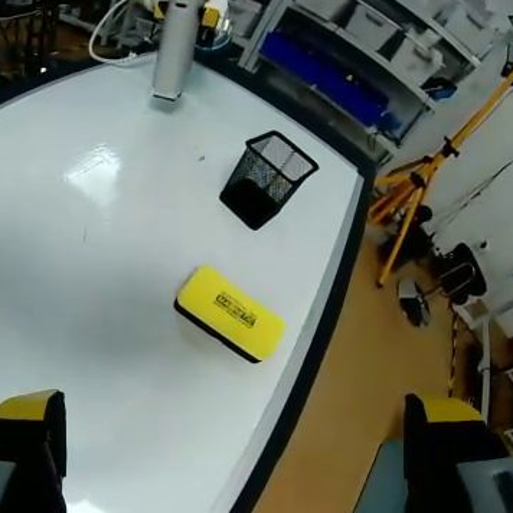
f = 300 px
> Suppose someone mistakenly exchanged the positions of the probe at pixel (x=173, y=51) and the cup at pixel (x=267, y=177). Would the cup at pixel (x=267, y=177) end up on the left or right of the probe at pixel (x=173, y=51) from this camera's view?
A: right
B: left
B
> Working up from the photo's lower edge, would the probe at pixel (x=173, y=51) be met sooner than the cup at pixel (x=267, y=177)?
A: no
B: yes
A
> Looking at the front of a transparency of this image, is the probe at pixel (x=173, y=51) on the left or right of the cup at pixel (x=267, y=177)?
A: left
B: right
A
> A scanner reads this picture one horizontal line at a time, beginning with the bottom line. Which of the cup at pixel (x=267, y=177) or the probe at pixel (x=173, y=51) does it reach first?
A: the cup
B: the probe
A
